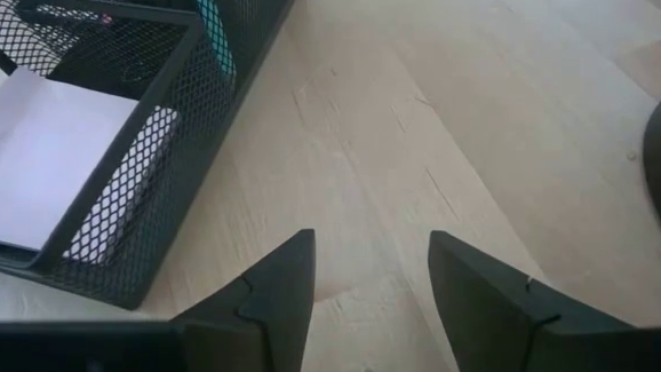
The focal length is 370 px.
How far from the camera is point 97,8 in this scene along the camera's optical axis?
16.1 centimetres

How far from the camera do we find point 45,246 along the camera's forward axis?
0.109 metres

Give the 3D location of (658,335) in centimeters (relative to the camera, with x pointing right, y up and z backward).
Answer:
(3.5, -1.6, -3.8)

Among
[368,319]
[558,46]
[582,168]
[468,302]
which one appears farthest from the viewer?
[558,46]

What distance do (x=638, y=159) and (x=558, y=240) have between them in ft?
0.184

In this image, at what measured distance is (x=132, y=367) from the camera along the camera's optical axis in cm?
3.5

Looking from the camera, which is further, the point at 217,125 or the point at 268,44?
the point at 268,44

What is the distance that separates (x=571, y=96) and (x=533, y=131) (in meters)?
0.030

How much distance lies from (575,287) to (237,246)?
0.130 meters

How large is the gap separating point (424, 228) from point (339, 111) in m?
0.073

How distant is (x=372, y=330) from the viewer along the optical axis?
0.131 m

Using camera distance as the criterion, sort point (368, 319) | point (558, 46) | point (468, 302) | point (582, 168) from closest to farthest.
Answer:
point (468, 302) → point (368, 319) → point (582, 168) → point (558, 46)

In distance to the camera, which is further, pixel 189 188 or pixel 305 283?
pixel 189 188

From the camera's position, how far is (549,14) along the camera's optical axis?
8.10 inches

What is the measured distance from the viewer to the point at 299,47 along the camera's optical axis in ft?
0.698

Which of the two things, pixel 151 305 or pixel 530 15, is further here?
pixel 530 15

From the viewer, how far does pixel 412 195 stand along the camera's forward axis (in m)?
0.157

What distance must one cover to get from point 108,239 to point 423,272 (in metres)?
0.112

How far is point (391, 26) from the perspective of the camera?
21.4 cm

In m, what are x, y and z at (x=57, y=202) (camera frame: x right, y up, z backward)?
(-0.119, -0.007, -0.166)

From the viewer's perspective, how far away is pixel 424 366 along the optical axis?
123 millimetres

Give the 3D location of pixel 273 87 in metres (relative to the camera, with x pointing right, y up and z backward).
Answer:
(-0.030, 0.052, -0.199)

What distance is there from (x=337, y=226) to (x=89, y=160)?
0.389 feet
